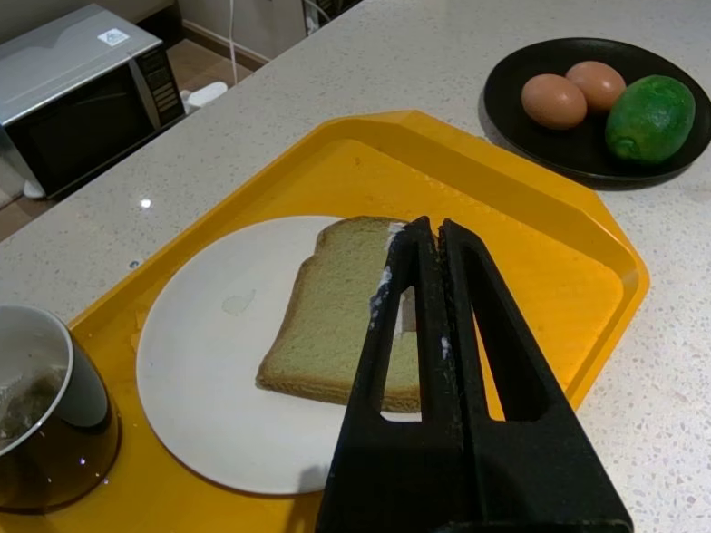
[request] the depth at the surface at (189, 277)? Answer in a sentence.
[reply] By my estimate, the surface at (189, 277) is 42.3 centimetres from the camera.
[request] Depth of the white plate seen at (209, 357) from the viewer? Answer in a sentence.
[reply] The photo places the white plate seen at (209, 357) at a depth of 39.2 centimetres.
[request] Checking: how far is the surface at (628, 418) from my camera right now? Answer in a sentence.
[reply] Relative to the camera, the surface at (628, 418) sits at a depth of 36.2 centimetres.
